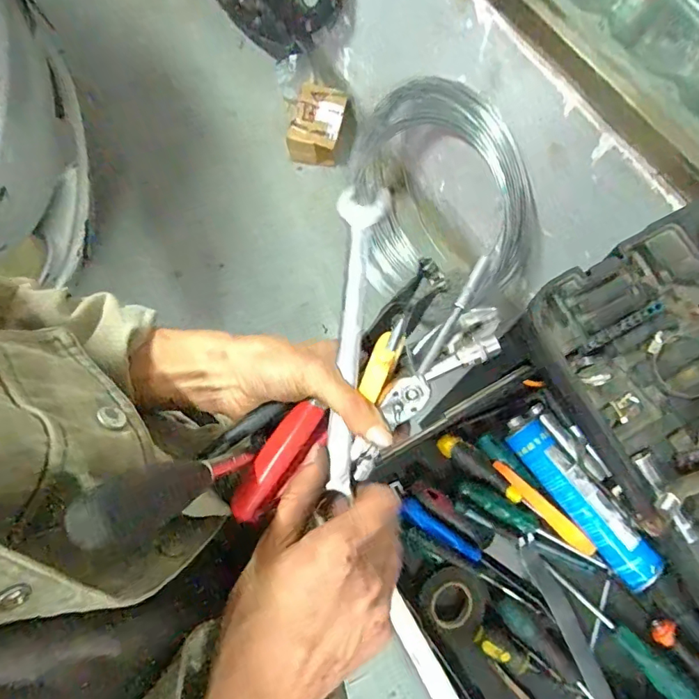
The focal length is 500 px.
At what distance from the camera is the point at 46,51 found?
125.4cm

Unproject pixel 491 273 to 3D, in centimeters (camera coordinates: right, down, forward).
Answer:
(40.5, -21.5, 142.0)

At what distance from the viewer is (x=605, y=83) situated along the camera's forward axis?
39.40 inches

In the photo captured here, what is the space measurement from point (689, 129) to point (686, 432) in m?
0.80

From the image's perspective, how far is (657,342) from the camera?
46.0 cm

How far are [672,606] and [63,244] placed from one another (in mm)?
1231

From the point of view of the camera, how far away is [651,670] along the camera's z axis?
0.53 meters

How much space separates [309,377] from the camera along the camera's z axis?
0.32 metres

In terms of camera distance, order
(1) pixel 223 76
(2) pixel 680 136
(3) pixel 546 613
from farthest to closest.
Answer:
(1) pixel 223 76 → (2) pixel 680 136 → (3) pixel 546 613

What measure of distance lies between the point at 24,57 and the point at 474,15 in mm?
1010

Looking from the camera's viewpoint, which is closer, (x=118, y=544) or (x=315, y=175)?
(x=118, y=544)

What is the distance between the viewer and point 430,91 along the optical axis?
4.136 feet

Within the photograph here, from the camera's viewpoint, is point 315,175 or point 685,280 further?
point 315,175

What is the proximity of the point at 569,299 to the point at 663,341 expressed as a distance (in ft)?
0.29

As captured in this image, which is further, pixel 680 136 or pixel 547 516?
pixel 680 136

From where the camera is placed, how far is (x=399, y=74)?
1.65 metres

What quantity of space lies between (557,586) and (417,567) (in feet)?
0.52

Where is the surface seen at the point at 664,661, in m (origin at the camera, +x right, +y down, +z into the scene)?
(0.336, 0.333, 0.533)

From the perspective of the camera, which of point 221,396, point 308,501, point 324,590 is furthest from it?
point 221,396

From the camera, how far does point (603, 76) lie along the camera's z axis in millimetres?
996

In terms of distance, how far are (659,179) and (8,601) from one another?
1.05 meters

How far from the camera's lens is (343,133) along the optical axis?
5.955 ft

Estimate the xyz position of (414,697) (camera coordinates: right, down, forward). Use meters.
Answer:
(0.169, 0.902, 1.296)
